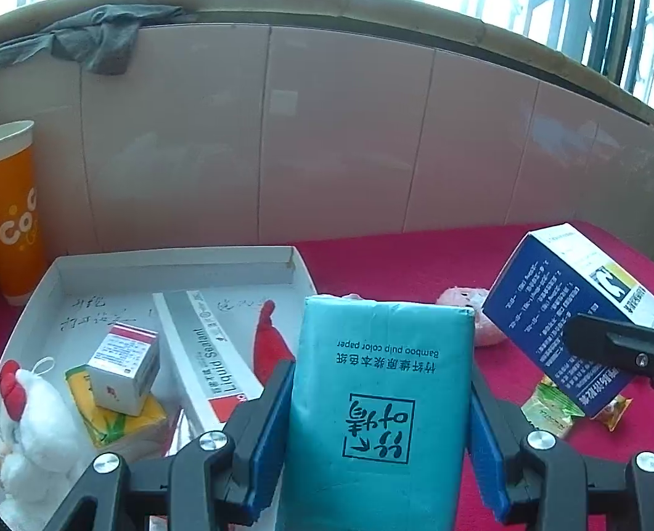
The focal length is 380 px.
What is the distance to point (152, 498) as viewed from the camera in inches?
2.61

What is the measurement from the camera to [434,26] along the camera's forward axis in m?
0.406

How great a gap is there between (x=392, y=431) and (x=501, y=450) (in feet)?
0.097

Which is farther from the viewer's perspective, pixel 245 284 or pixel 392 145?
pixel 392 145

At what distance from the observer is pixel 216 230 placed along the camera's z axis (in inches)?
16.67

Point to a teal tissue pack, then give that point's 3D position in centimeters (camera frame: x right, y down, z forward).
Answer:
(381, 417), at (1.3, 4.0, 9.2)

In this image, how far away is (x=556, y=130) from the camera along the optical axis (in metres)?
0.507

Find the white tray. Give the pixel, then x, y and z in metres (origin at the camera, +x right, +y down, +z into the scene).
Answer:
(73,276), at (-0.251, 0.010, 0.313)

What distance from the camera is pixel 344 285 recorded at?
1.287 ft

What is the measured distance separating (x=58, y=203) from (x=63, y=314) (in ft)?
0.418

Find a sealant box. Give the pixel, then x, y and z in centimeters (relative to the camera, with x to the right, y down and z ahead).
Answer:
(203,351), at (-7.9, 5.3, 22.7)

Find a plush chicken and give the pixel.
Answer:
[32, 424]

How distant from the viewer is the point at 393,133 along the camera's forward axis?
0.430 metres

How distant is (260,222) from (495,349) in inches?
11.42

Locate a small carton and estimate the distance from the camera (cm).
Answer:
[126,366], 19.3 cm

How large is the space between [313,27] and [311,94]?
0.083m

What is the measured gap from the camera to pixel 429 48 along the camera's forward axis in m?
0.385

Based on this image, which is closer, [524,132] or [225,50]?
[225,50]

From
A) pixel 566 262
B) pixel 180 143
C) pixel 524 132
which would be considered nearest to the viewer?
pixel 566 262

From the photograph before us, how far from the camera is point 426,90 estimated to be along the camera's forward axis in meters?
0.414

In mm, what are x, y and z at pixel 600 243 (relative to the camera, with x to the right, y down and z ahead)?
(481, -41, 548)

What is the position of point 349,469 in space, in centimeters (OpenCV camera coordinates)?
(0.4, 5.3, 8.9)
